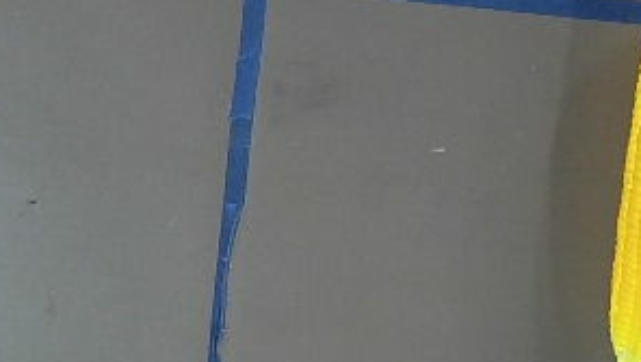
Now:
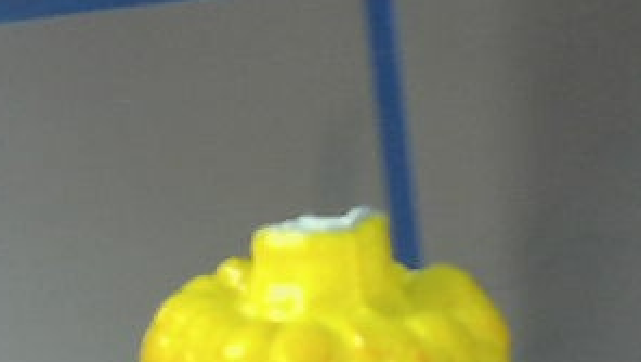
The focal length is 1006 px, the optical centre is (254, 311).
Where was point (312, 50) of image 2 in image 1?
out of view
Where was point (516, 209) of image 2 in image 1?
out of view
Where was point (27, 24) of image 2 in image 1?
out of view
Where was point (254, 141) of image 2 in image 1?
out of view
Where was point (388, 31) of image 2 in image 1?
out of view
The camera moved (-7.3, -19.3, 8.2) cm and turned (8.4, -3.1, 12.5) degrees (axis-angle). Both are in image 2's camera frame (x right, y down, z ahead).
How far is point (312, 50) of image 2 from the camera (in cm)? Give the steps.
Same point in image 1: out of view, so can't triangulate
Estimated depth ≈ 34.4 cm
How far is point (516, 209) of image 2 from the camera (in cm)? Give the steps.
Same point in image 1: out of view, so can't triangulate
Estimated depth ≈ 35.1 cm
